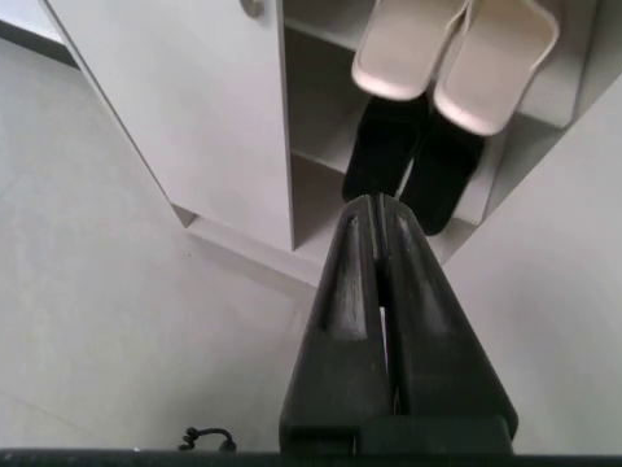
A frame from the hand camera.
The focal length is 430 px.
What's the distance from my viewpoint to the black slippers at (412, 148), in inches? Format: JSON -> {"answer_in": 24.3}
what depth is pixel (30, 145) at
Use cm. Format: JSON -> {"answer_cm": 111.3}
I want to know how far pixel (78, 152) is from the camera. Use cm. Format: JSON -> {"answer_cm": 110.2}
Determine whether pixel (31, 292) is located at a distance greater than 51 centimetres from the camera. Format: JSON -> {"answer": true}
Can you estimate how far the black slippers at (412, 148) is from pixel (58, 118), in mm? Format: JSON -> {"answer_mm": 974}
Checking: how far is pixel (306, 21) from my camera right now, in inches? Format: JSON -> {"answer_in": 17.7}
